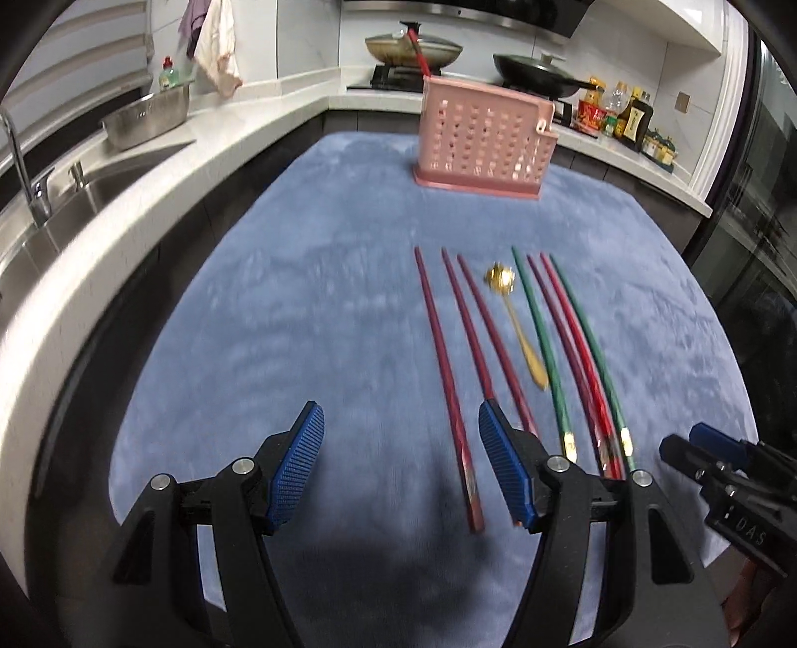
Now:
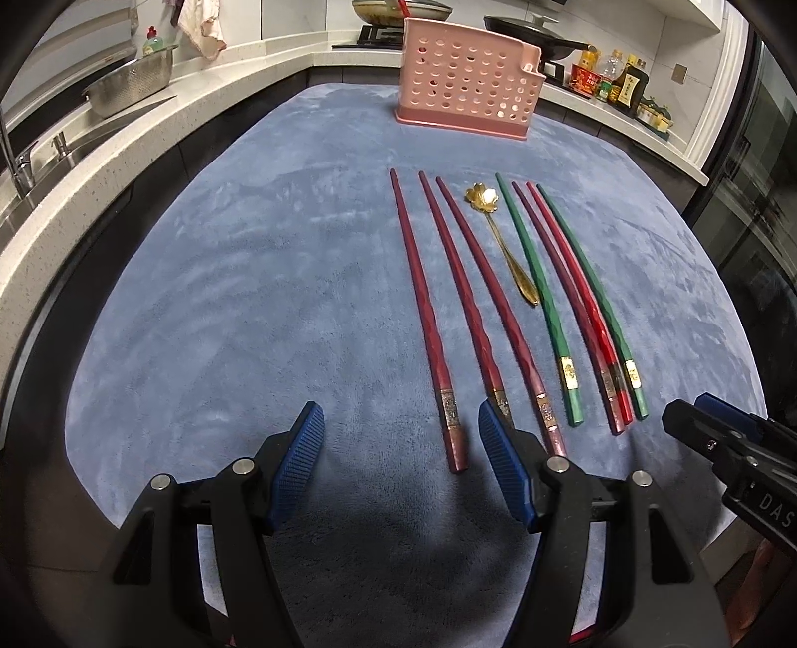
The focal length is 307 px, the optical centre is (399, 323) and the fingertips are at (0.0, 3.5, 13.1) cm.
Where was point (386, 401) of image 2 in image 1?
[420, 477]
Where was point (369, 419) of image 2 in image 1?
[406, 494]
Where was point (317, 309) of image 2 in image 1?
[358, 398]
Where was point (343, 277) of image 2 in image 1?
[380, 367]
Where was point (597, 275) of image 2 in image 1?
[601, 349]
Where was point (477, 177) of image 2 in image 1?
[496, 252]
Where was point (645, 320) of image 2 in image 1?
[643, 387]
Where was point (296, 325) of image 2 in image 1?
[340, 412]
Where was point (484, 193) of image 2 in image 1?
[502, 275]
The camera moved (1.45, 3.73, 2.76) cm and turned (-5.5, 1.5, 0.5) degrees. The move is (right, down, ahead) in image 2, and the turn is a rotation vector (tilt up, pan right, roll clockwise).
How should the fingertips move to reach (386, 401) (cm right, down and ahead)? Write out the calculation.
Match in image 1: (420, 477)
Lens distortion: too large to triangulate
Depth by eye: about 14.2 cm
Right of the camera = (x - centre x) * depth / focal length = (386 - 399) * 14.2 / 307 = -0.6 cm
Down from the camera = (y - centre y) * depth / focal length = (401 - 323) * 14.2 / 307 = 3.6 cm
Offset = (right, down, depth) - fingertips = (-0.6, 3.6, 14.2) - (0.0, 3.5, 13.1) = (-0.6, 0.1, 1.1) cm
Would the fingertips close on that exact spot? maybe
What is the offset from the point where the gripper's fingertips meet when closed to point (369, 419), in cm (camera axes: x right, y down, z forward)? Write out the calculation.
Match in image 1: (406, 494)
Lens distortion: too large to triangulate
Depth by eye: about 13.6 cm
Right of the camera: about -1.4 cm
Down from the camera: about 4.4 cm
Offset = (right, down, depth) - fingertips = (-1.4, 4.4, 13.6) - (0.0, 3.5, 13.1) = (-1.4, 0.9, 0.5) cm
Would the fingertips close on that exact spot? maybe
